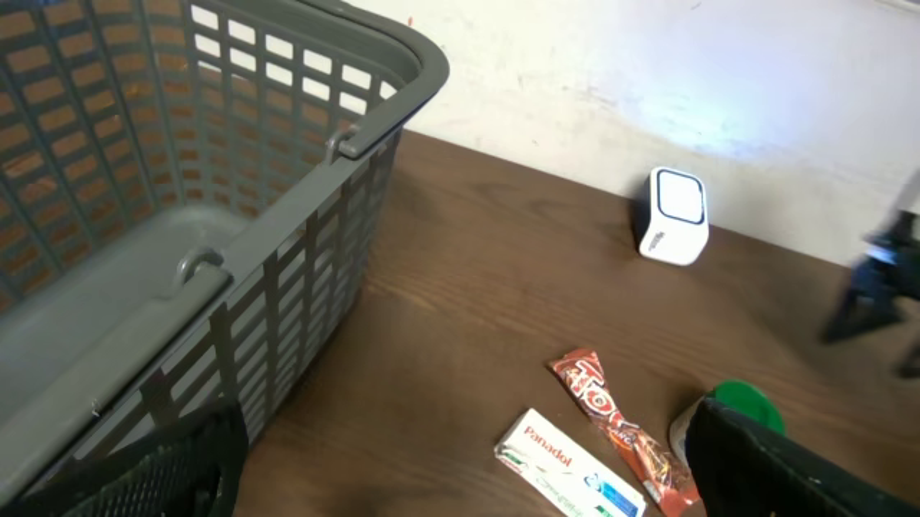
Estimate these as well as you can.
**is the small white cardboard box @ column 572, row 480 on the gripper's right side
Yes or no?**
Yes.

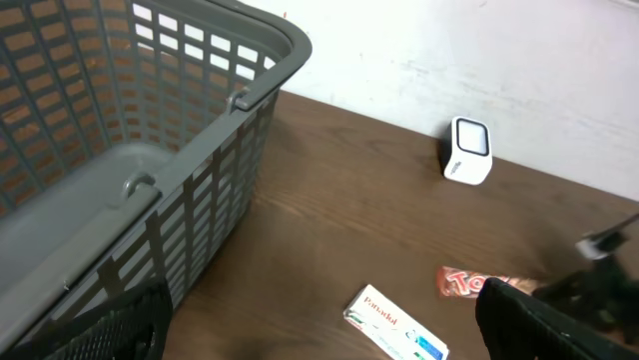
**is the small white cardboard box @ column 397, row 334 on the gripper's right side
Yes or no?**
Yes.

